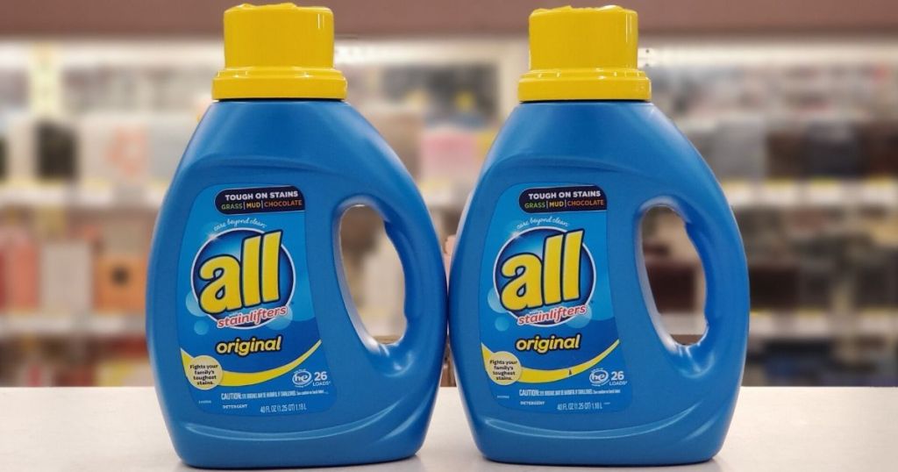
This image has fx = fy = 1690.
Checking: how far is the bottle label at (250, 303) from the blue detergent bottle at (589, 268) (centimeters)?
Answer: 17.8
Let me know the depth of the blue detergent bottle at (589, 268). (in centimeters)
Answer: 88.4
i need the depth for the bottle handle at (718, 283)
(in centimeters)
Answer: 89.8
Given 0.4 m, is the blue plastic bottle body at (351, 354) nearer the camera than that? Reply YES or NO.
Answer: NO
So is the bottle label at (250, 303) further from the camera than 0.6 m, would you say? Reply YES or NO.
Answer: YES
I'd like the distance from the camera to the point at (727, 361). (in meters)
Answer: 0.892
